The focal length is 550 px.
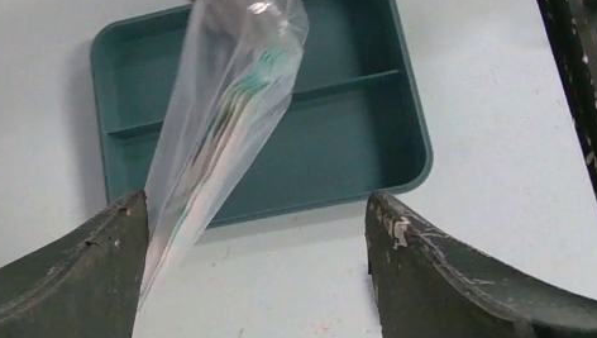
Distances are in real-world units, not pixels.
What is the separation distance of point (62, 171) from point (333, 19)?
228 millimetres

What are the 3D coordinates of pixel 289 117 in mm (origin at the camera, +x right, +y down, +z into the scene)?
(-7, -37, 384)

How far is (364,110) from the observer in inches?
14.98

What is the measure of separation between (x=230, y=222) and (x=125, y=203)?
243 mm

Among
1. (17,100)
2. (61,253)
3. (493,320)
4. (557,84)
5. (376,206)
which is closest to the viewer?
(493,320)

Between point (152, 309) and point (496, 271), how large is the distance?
0.32 meters

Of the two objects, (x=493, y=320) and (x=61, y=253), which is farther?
(x=61, y=253)

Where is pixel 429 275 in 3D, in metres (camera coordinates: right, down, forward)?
(0.022, 0.018, 0.096)

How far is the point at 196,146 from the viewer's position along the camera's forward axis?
0.453 ft

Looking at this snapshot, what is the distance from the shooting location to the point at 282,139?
382mm

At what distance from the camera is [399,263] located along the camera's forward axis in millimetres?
117

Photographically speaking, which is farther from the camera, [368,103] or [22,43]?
[22,43]

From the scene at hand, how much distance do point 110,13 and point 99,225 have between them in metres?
0.34

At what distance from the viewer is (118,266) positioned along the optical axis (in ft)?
0.38

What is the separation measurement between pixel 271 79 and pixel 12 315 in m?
0.08

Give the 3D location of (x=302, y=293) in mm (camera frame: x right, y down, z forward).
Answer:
(2, 82, 370)

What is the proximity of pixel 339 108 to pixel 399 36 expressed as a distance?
0.06 metres

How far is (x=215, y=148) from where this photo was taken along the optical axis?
13.8cm

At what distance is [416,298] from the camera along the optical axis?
10.5cm

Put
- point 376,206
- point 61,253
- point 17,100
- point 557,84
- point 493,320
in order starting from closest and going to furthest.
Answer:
point 493,320, point 61,253, point 376,206, point 557,84, point 17,100

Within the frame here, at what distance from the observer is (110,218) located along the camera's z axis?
118mm

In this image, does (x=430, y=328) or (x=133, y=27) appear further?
(x=133, y=27)

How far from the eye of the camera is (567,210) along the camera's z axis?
14.33 inches
